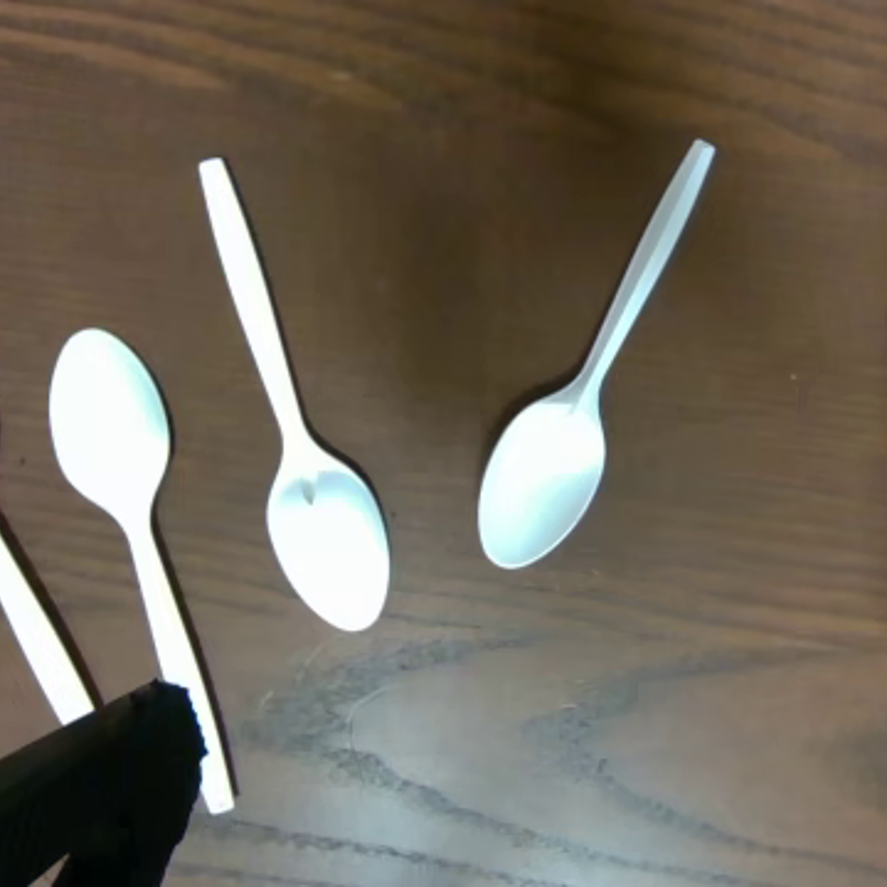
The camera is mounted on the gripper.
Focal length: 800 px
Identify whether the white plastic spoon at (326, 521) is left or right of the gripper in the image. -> Left
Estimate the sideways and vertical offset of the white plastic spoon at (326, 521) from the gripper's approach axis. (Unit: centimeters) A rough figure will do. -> 8 cm to the left, 7 cm down
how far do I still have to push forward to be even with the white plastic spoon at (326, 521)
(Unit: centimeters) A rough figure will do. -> Around 16 cm
